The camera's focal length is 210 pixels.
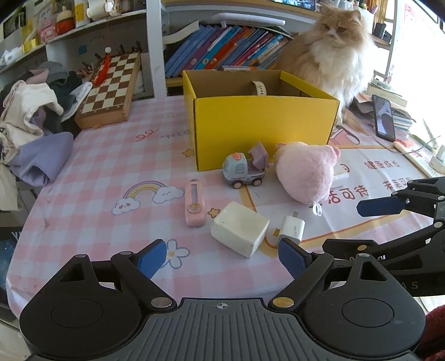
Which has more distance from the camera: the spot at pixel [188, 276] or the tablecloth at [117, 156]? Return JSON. {"value": "tablecloth at [117, 156]"}
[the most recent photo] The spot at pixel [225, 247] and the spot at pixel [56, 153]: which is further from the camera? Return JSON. {"value": "spot at pixel [56, 153]"}
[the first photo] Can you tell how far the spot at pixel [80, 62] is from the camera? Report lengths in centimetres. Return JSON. {"value_cm": 61.6}
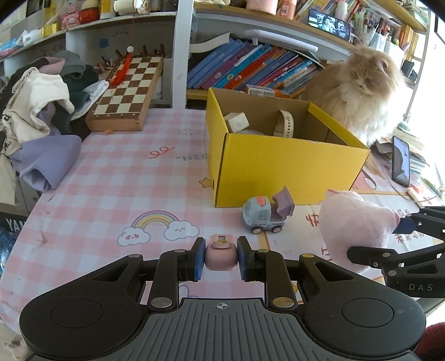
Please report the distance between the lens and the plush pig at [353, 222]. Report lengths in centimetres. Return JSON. {"value_cm": 17.4}
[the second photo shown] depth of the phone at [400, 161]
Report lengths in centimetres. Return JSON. {"value_cm": 45.8}
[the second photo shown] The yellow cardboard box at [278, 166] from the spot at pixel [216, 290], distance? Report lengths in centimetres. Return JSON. {"value_cm": 16.7}
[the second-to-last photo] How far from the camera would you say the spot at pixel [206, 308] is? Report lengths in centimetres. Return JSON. {"value_cm": 5.7}
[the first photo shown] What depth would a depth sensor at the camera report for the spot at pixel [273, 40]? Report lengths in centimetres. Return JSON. {"value_cm": 56.9}
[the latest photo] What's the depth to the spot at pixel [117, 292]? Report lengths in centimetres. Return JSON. {"value_cm": 6.1}
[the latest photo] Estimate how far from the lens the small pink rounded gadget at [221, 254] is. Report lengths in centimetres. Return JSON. {"value_cm": 12.0}
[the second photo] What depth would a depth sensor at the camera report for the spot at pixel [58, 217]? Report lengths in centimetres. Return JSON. {"value_cm": 23.6}
